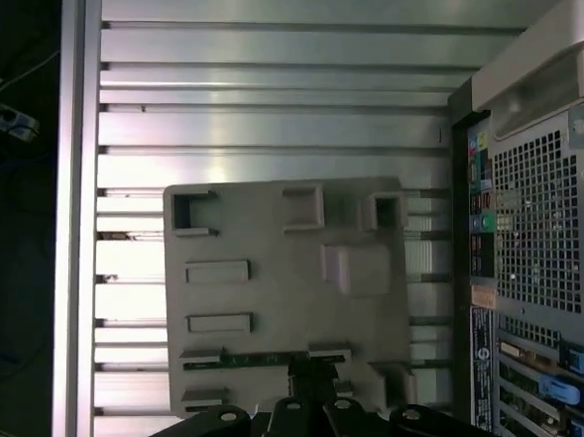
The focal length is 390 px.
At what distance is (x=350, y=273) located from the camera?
0.713 ft

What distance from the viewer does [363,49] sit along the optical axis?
37.5cm

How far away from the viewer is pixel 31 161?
116.4 centimetres

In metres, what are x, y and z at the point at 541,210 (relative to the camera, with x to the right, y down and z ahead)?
(0.165, -0.005, 0.260)

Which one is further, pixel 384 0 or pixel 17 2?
pixel 17 2

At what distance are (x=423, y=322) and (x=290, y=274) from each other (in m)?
0.13

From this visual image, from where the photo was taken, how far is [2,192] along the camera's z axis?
3.782 ft

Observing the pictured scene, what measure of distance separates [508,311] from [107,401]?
13.63 inches

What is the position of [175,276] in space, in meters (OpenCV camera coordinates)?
(-0.103, 0.052, 0.346)

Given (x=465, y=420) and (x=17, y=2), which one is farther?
(x=17, y=2)

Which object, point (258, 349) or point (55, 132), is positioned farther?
point (55, 132)

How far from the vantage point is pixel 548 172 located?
0.824ft

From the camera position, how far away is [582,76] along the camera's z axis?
0.715 ft

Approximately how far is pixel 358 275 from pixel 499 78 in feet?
0.60

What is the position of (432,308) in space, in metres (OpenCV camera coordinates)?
(0.130, 0.083, 0.362)

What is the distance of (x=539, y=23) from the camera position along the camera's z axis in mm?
239

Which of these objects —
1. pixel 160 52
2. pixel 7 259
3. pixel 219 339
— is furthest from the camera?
pixel 7 259

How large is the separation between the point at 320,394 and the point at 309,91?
0.30 m

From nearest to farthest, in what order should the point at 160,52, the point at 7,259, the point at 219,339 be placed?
the point at 219,339
the point at 160,52
the point at 7,259

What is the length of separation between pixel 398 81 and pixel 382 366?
10.37 inches

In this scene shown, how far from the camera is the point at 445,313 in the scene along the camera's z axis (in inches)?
14.25

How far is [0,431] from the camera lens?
111.3cm

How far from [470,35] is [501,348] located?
11.39 inches
